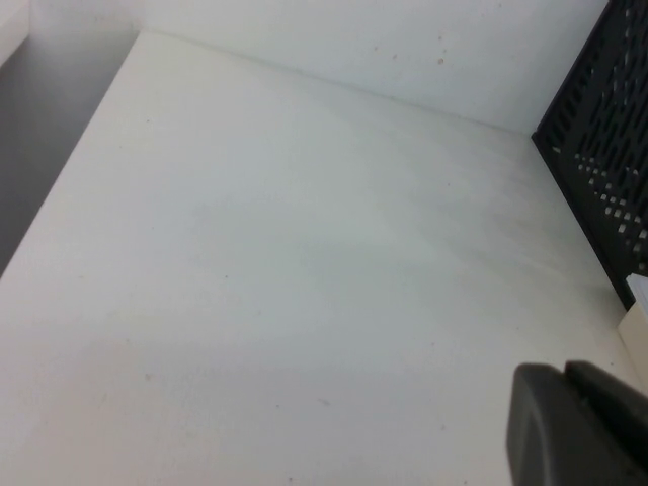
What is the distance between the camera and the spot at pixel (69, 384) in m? Close to 0.26 m.
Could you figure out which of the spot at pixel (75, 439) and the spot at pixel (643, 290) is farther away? The spot at pixel (643, 290) lies farther out.
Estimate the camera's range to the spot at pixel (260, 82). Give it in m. I'd say 0.54 m.
